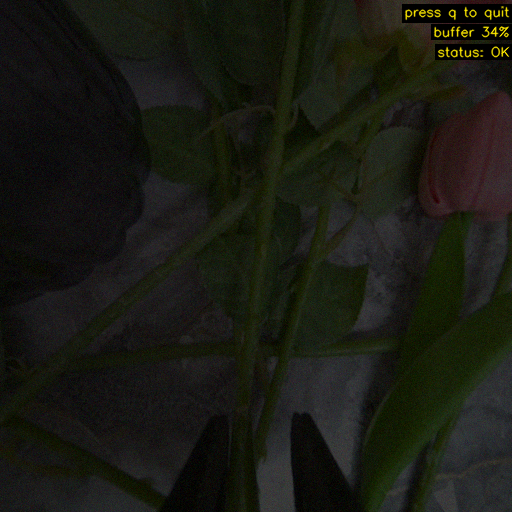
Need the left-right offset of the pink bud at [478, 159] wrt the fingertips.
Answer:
Right 78mm
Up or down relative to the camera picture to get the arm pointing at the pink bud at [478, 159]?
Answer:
Up
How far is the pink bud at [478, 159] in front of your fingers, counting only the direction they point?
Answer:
Roughly 44mm
